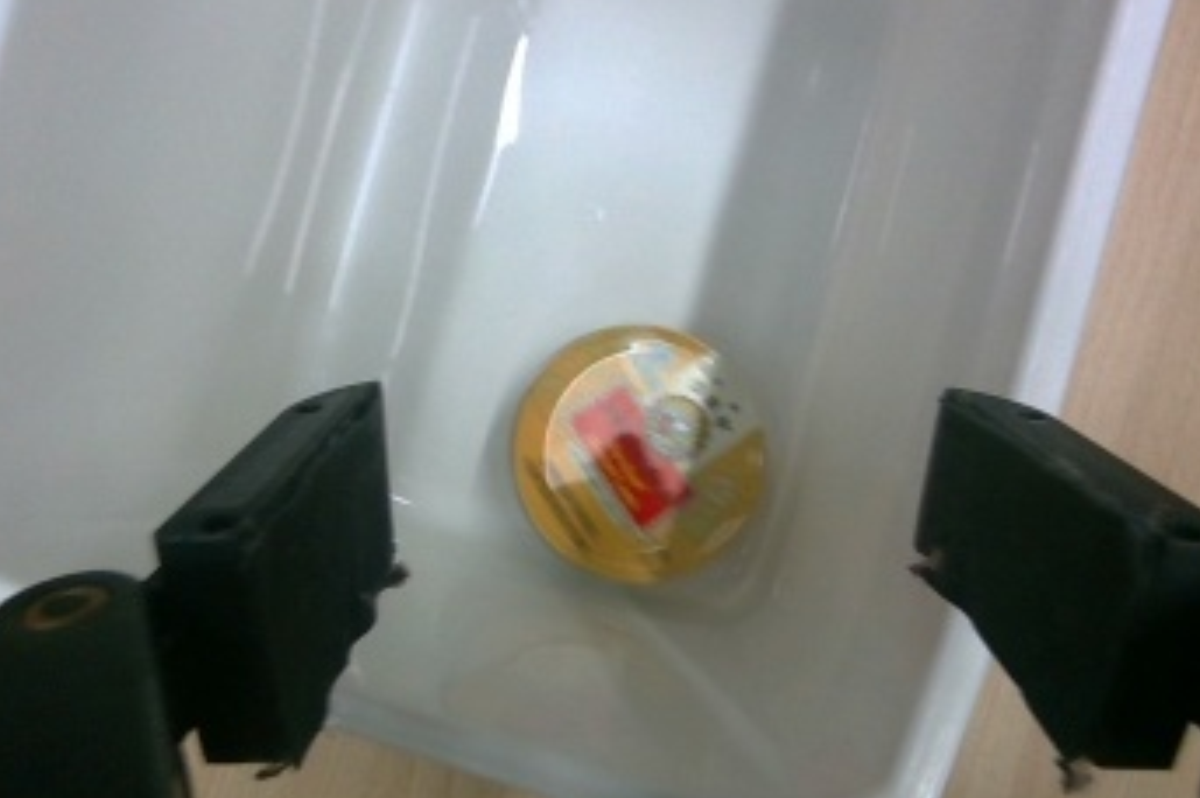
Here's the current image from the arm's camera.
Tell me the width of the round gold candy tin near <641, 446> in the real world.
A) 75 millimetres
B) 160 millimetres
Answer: A
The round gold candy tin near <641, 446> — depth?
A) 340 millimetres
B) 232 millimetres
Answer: B
